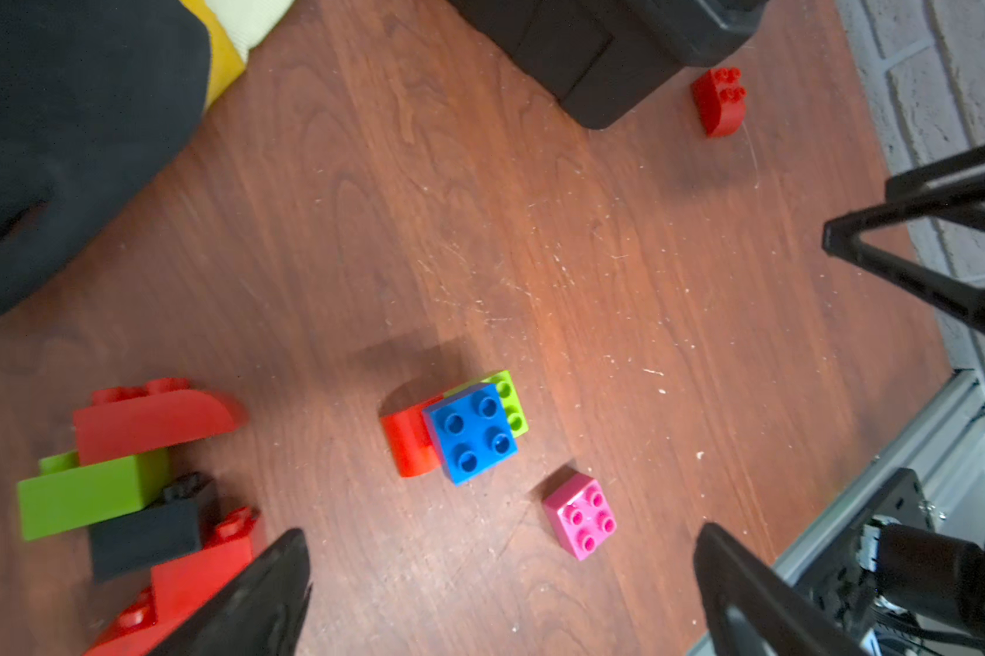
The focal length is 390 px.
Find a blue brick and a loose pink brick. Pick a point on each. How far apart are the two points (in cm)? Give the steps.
Blue brick: at (468, 431), depth ≈ 16.9 cm
Loose pink brick: at (583, 520), depth ≈ 22.6 cm
Difference across the image ≈ 8.8 cm
Depth difference = 22.6 − 16.9 = 5.7 cm
Distance = √(difference across the image² + depth difference²) = √(8.8² + 5.7²) = 10.5 cm
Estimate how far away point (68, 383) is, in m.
0.163
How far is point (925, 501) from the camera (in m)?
0.390
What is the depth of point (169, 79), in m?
0.174
